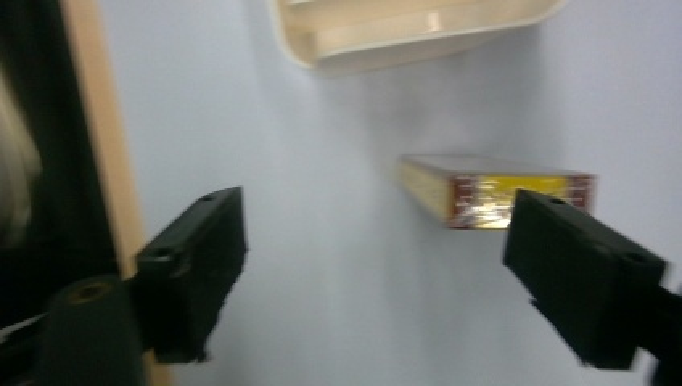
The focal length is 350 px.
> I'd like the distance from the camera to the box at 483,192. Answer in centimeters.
about 14.1 centimeters
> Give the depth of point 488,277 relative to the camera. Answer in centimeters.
about 27.7 centimeters
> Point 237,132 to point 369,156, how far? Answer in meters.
about 0.100 meters
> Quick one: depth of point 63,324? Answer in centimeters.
about 5.5 centimeters
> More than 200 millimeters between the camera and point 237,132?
yes
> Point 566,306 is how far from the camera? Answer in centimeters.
about 7.4 centimeters
